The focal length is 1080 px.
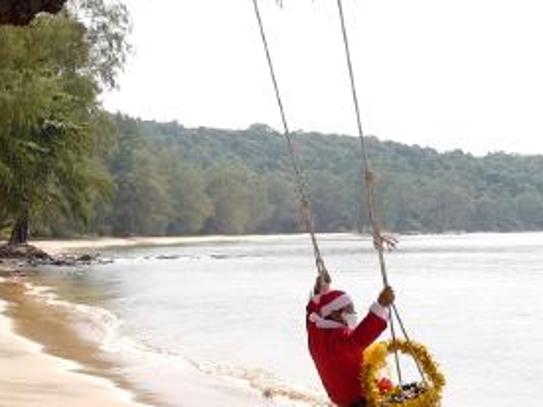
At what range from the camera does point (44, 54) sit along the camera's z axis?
75.5 ft

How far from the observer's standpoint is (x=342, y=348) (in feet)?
16.8

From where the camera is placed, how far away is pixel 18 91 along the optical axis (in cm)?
2582

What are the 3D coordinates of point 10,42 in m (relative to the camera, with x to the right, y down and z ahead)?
(-4.03, -2.50, 17.13)

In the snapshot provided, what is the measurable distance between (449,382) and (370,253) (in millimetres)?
54568

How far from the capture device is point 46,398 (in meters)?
9.51

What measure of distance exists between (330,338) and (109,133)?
36217 millimetres

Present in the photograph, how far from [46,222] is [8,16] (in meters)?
59.2

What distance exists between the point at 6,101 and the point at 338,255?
4515cm

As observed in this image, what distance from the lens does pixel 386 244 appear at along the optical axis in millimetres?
5975

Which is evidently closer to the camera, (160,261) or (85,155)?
(85,155)

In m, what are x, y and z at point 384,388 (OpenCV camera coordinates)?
(0.55, 0.90, 5.27)

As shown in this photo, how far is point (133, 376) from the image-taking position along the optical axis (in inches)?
477

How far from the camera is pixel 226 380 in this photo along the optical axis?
12383mm

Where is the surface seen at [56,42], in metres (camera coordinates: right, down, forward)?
(-4.30, -3.24, 22.10)

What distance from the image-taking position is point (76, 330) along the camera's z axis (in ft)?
56.7

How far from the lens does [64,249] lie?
212 ft

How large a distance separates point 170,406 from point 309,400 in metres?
1.62

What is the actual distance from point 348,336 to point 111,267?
41110 mm
